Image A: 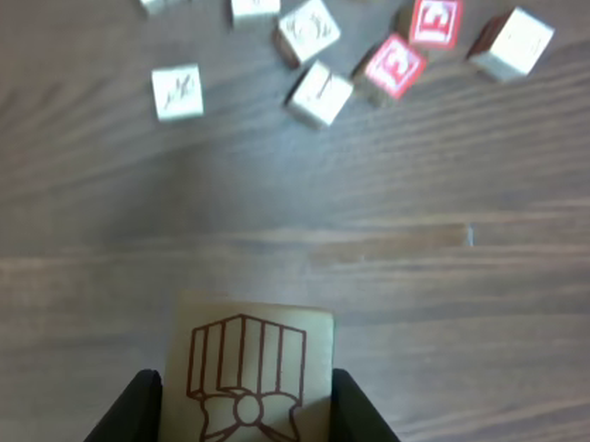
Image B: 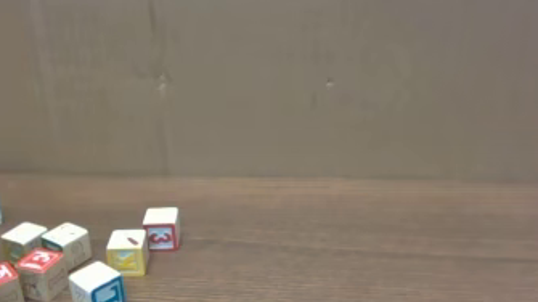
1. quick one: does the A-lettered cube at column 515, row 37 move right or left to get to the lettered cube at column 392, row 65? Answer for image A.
Left.
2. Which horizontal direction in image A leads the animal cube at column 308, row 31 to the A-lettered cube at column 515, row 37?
Right.
